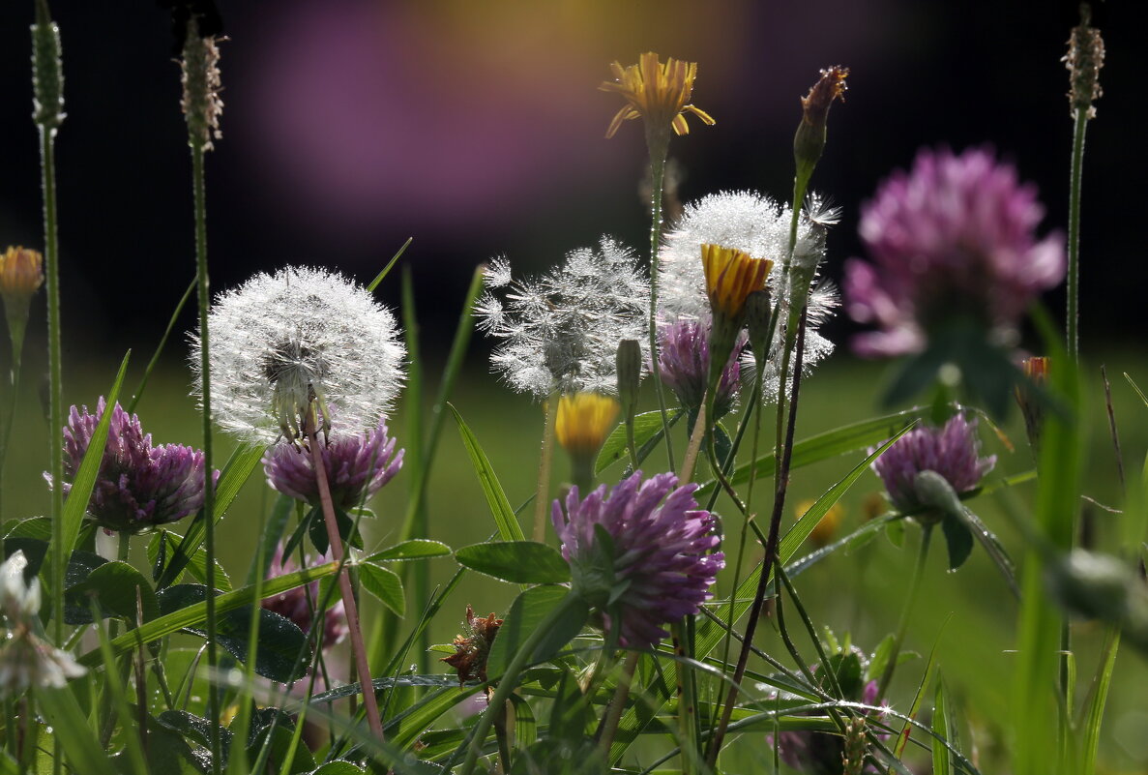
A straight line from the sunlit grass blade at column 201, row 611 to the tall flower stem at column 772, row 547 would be eleven centimetres long.
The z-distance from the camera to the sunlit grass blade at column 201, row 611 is thirty-five centimetres.
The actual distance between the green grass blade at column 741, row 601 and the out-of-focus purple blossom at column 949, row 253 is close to sixteen centimetres.
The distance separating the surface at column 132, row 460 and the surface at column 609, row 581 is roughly thirteen centimetres.
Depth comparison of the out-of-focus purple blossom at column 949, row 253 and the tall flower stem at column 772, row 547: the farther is the tall flower stem.
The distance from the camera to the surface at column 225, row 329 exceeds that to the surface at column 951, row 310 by eighteen centimetres.
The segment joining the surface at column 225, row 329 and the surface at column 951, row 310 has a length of twenty-three centimetres.
